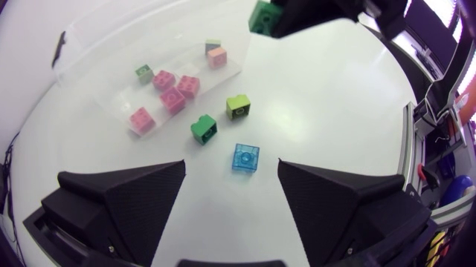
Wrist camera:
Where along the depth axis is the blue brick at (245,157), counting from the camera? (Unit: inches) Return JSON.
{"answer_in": 8.5}
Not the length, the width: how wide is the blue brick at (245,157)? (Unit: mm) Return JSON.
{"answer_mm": 33}
